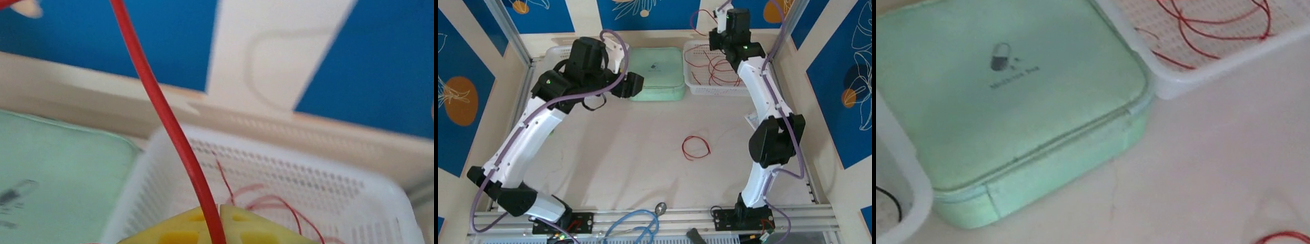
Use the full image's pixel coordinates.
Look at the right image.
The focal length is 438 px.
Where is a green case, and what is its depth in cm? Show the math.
Pixel: (1008, 86)
Edge pixels: (907, 135), (1112, 27)
Apparent size = sqrt((1112 - 907)^2 + (135 - 27)^2) = 232 px
Real size ≈ 23.3 cm
Distance = focal length * real size / apparent size = 438 * 23.3 / 232 = 44.0 cm
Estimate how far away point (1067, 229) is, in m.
0.46
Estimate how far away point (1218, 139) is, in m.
0.55
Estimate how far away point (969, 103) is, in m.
0.41
